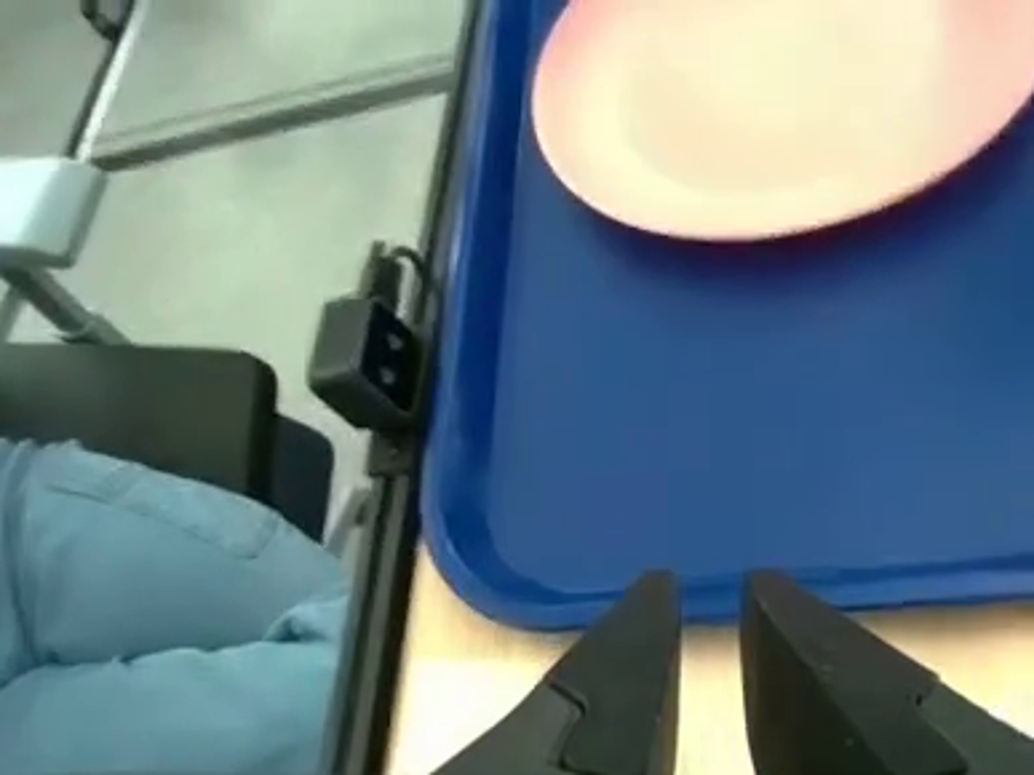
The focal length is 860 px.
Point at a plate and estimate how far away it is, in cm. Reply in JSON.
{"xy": [746, 118], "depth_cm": 43.1}
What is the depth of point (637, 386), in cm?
38.1
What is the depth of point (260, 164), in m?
2.150
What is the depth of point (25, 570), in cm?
66.1
